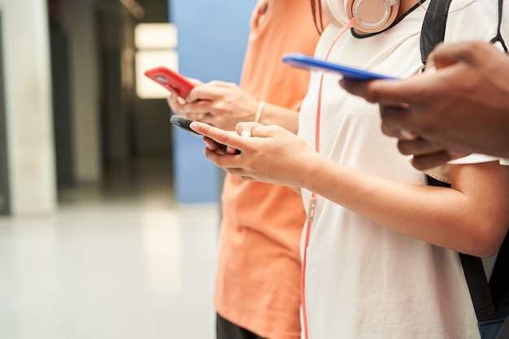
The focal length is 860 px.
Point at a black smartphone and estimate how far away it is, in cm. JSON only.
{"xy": [186, 127], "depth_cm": 117.4}
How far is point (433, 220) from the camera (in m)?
1.03
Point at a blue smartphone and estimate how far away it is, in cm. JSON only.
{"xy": [331, 67], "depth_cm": 82.8}
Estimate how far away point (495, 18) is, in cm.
101.6
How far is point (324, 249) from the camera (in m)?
1.17
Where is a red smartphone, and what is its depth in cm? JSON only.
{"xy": [171, 80], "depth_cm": 143.2}
